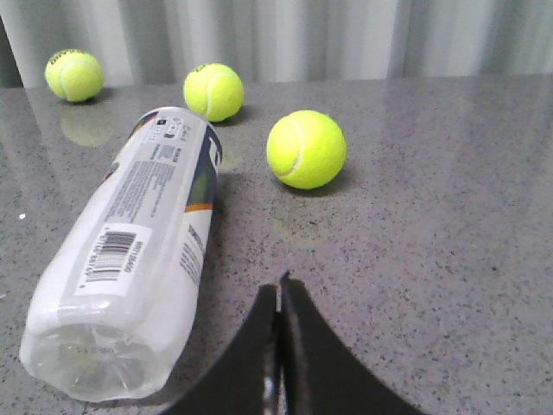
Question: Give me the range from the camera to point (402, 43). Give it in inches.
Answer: Roughly 24.9 inches.

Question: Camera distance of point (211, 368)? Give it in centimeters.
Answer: It's roughly 7.5 centimeters from the lens.

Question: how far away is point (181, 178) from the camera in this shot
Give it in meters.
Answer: The camera is 0.254 meters from point (181, 178).

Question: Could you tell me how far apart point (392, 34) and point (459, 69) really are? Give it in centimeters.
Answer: My estimate is 12.8 centimeters.

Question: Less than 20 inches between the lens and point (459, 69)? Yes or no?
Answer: No.

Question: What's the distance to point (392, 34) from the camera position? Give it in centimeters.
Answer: It's roughly 61.1 centimeters from the lens.

